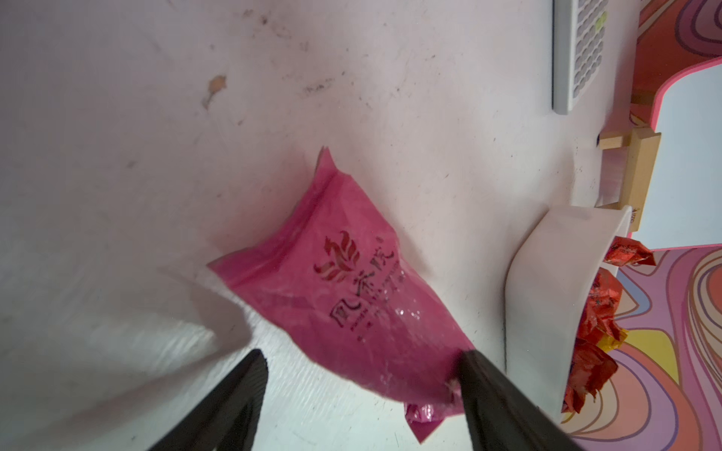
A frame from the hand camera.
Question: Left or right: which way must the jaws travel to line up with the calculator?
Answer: right

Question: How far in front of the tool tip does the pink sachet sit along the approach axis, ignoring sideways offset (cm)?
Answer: 0.5

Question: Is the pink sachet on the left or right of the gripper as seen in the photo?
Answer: left

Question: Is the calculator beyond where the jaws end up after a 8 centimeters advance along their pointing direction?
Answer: Yes

